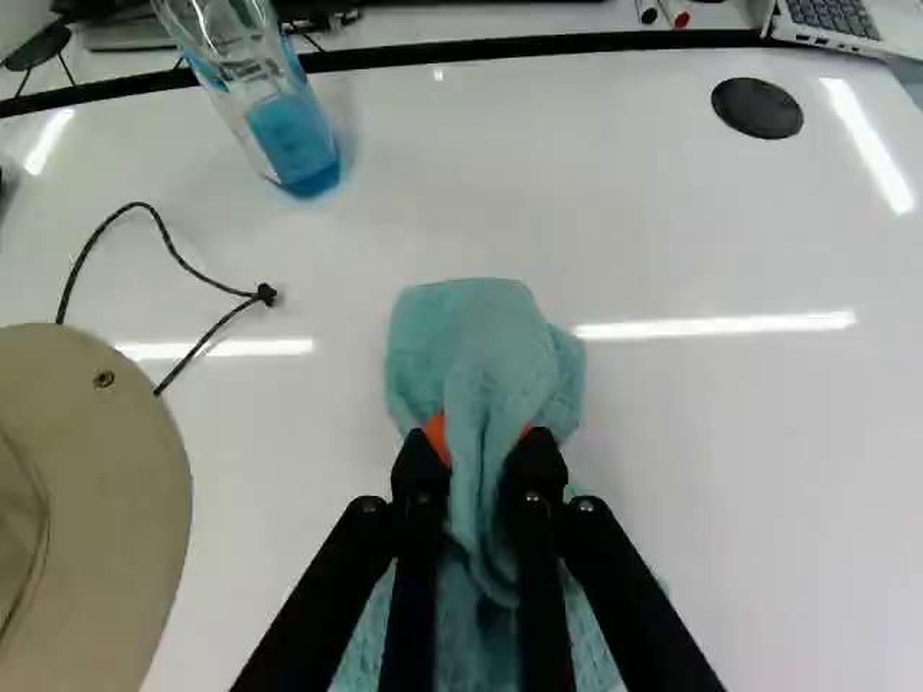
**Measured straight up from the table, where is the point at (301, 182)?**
roughly 0.019 m

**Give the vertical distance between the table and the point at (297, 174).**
roughly 0.026 m

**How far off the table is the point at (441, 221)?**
roughly 0.000 m

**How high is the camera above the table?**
roughly 0.239 m

